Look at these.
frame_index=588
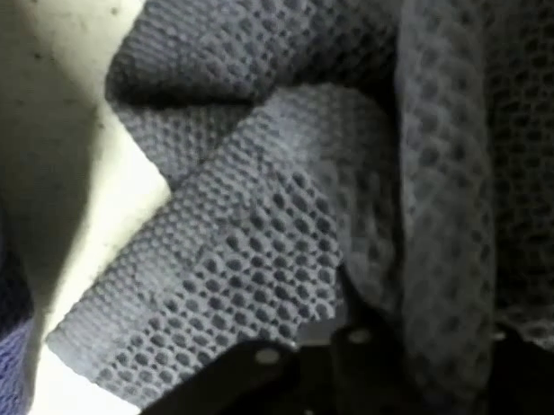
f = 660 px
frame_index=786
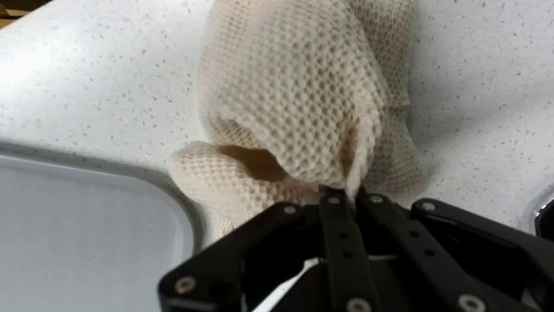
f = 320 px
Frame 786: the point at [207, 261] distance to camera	9.3 cm
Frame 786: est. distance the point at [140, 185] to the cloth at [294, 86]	17.6 cm
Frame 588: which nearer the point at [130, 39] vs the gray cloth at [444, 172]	the gray cloth at [444, 172]
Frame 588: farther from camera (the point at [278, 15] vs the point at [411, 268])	the point at [278, 15]
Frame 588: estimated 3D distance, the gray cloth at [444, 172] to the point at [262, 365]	4.7 cm
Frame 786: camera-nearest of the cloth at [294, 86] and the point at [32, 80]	the cloth at [294, 86]
